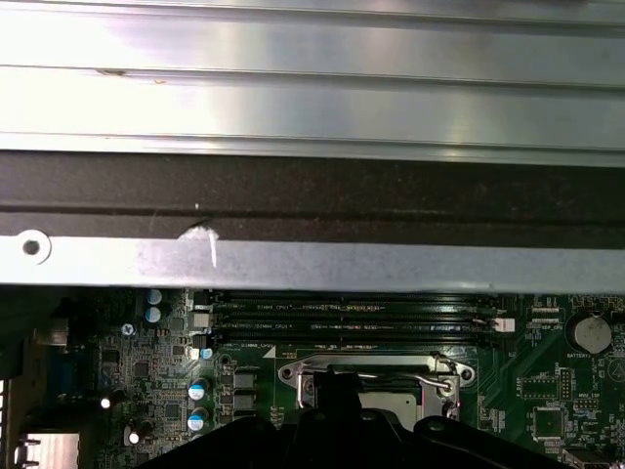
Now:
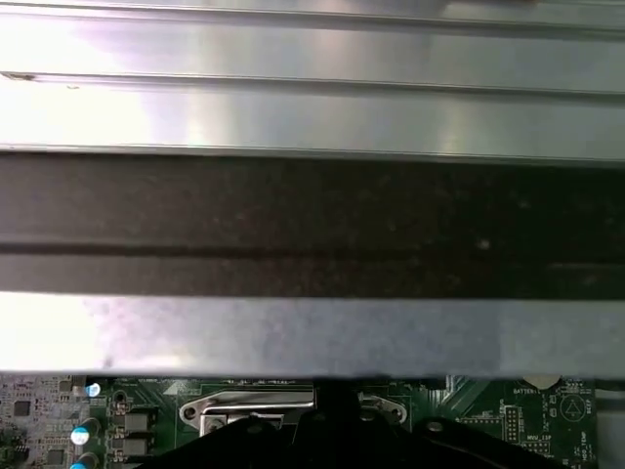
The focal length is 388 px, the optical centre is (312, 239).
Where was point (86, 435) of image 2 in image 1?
[202, 391]
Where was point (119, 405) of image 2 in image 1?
[225, 366]
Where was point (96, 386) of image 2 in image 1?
[209, 350]
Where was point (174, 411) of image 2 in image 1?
[273, 372]
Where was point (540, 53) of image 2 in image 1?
[591, 50]
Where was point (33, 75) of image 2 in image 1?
[125, 71]
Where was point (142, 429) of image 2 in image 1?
[248, 387]
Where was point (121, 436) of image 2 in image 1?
[227, 393]
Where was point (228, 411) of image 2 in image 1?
[321, 372]
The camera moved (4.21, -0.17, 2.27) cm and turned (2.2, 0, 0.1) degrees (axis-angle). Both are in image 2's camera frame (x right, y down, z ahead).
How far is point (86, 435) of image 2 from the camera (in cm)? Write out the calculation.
In image 1: (202, 391)
Lens distortion: small
With the camera's turn undone = (202, 391) rotated by (-2.2, 0, -0.1) degrees = (201, 409)
Disparity in x = 201 - 86 = 115 px
Pixels from centre = 201 - 312 = -111 px
Depth = (focal length * move right - pixels from centre * move ahead) / disparity = (388 * 4.21 - (-111) * 2.27) / 115 = (1633.48 - (-251.97)) / 115 = 1885.45 / 115 = 16.4 cm
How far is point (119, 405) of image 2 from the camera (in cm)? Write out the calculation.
In image 1: (225, 366)
Lens distortion: small
With the camera's turn undone = (225, 366) rotated by (-2.2, 0, -0.1) degrees = (224, 383)
Disparity in x = 224 - 119 = 105 px
Pixels from centre = 224 - 312 = -88 px
Depth = (focal length * move right - pixels from centre * move ahead) / disparity = (388 * 4.21 - (-88) * 2.27) / 105 = (1633.48 - (-199.76)) / 105 = 1833.24 / 105 = 17.5 cm
